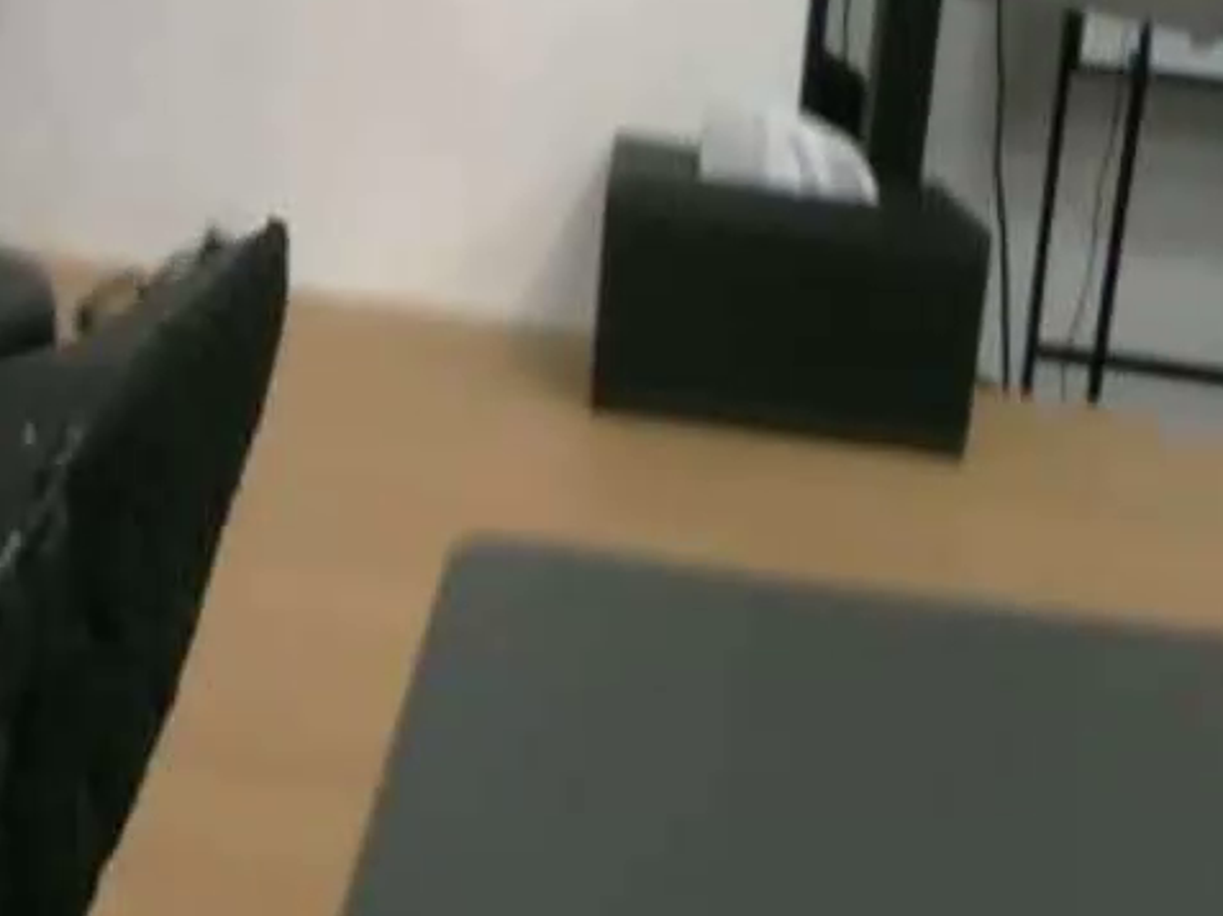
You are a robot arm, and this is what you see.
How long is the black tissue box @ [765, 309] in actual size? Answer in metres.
0.200 metres
